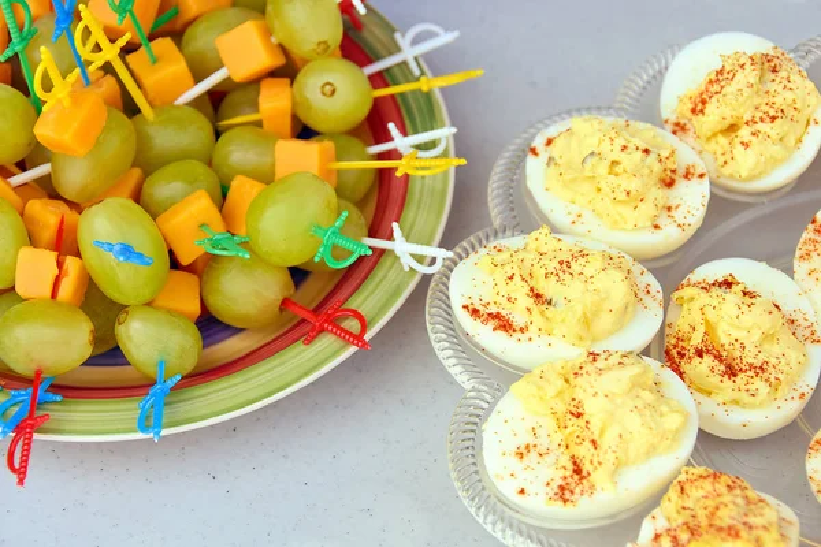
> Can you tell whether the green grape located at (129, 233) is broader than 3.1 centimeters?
no
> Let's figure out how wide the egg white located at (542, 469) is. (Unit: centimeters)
4.2 centimeters
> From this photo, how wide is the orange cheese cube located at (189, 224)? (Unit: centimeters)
1.3 centimeters
